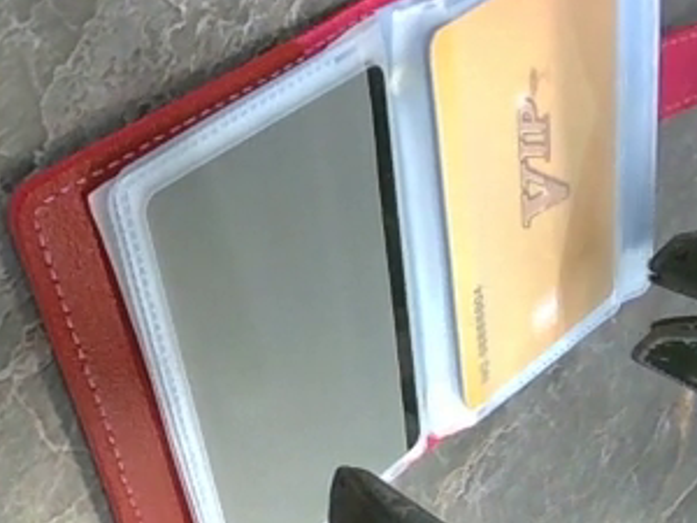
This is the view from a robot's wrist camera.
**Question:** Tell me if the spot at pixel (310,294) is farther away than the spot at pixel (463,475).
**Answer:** Nope.

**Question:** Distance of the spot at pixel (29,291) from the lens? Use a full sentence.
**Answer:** The spot at pixel (29,291) lies at roughly 14.9 cm from the camera.

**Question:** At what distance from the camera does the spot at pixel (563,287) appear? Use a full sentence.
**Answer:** In camera coordinates, the spot at pixel (563,287) has a depth of 23.9 cm.

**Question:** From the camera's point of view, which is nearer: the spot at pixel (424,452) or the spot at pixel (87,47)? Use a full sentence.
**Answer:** The spot at pixel (424,452) and the spot at pixel (87,47) differ in depth, and the closer of them is the spot at pixel (87,47).

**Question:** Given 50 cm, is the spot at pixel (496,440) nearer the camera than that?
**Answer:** Yep.

